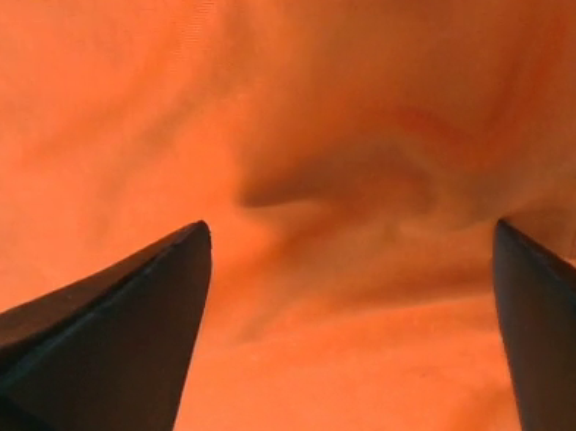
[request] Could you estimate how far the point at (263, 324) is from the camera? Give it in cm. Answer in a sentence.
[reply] The picture puts the point at (263, 324) at a depth of 20.0 cm.
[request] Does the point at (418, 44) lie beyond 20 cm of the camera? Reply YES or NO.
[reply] NO
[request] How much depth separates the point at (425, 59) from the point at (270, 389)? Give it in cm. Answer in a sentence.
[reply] Relative to the point at (425, 59), the point at (270, 389) is further back by 9.5 cm.
